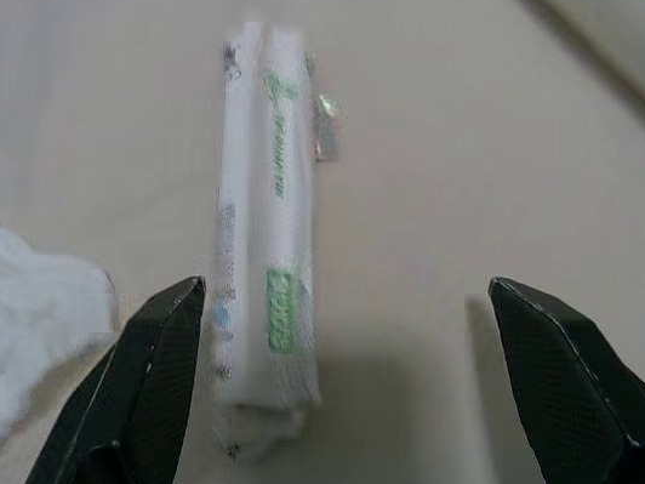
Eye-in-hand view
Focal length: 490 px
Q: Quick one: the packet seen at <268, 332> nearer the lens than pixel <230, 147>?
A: yes
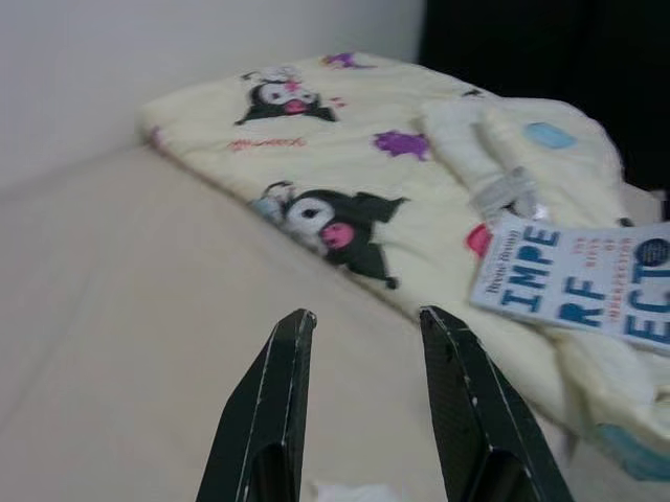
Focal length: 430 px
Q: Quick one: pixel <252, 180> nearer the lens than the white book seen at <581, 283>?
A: no
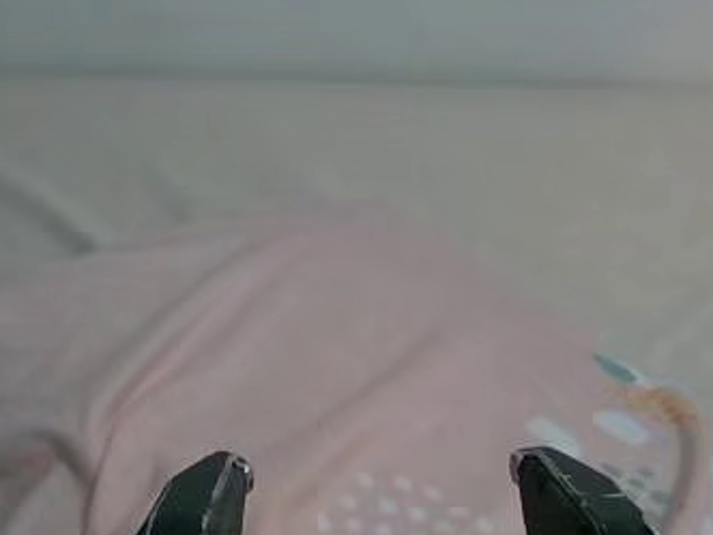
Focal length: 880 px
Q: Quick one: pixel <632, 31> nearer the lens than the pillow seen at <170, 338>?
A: no
